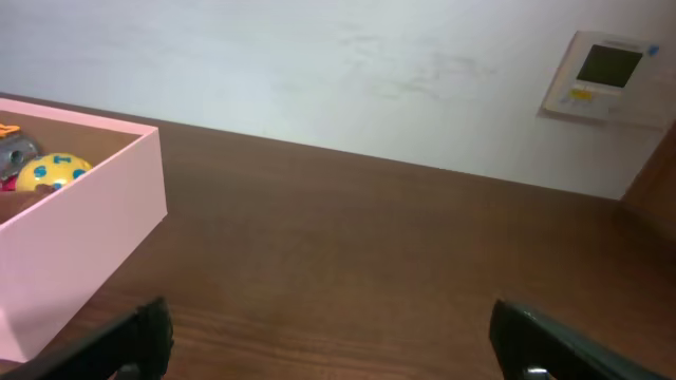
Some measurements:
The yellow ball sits 33.7 cm from the gripper's fingertips.
